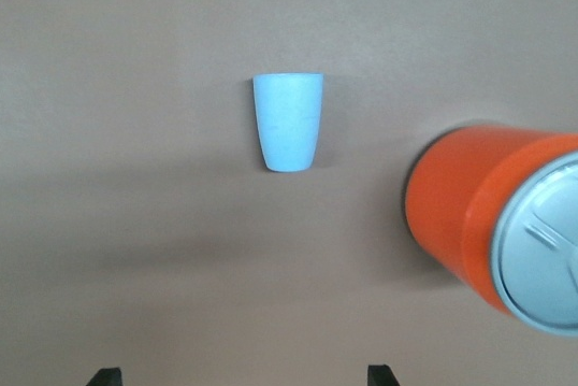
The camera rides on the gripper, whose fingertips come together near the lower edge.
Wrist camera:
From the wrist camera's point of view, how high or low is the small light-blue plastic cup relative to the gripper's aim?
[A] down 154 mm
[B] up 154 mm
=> [B] up 154 mm
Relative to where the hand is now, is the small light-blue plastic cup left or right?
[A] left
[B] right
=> [B] right
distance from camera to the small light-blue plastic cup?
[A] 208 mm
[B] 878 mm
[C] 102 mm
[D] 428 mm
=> [D] 428 mm
